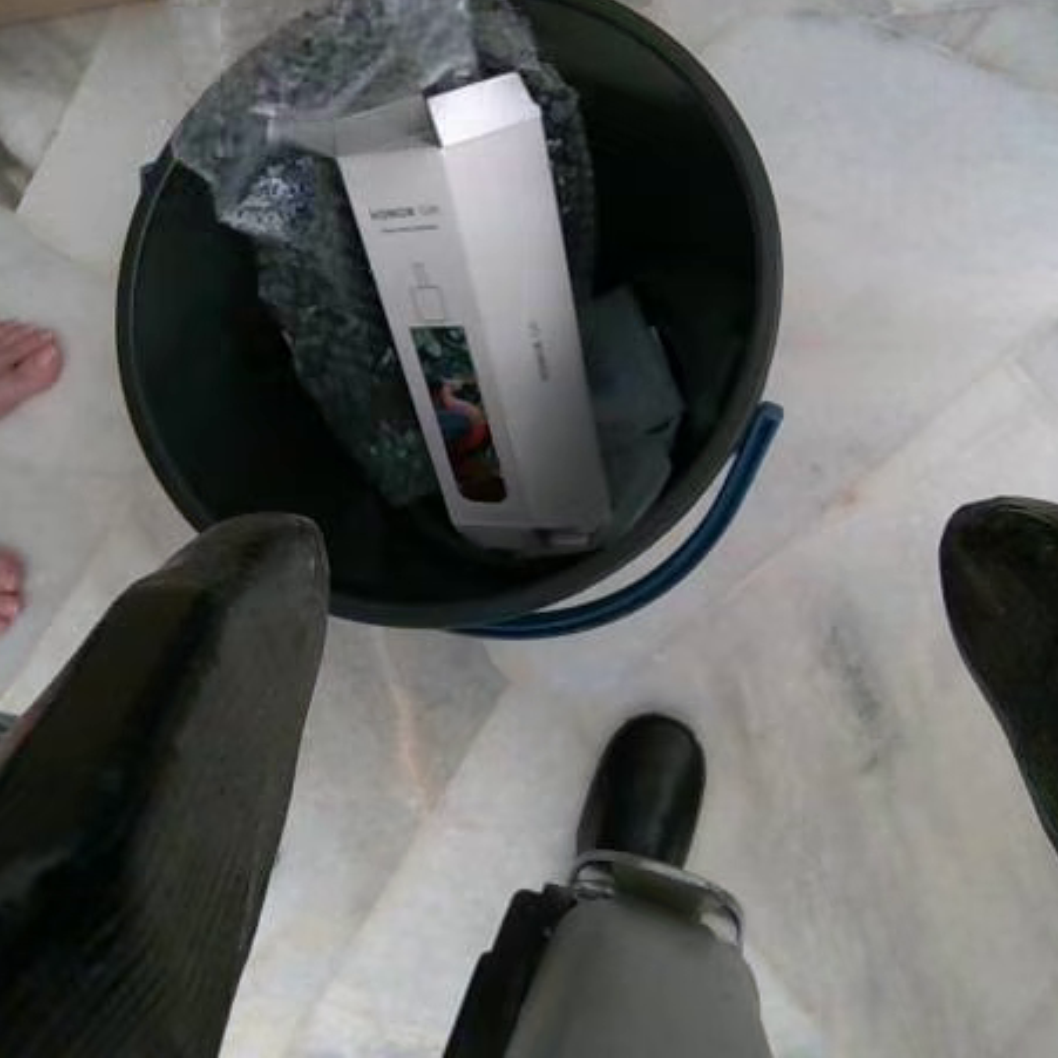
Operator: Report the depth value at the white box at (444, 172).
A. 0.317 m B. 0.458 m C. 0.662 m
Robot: B
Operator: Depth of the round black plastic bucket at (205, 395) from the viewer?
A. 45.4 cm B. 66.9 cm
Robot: A
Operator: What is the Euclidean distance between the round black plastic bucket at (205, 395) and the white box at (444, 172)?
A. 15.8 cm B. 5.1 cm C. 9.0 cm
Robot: A
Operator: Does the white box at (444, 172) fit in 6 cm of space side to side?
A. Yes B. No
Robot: B
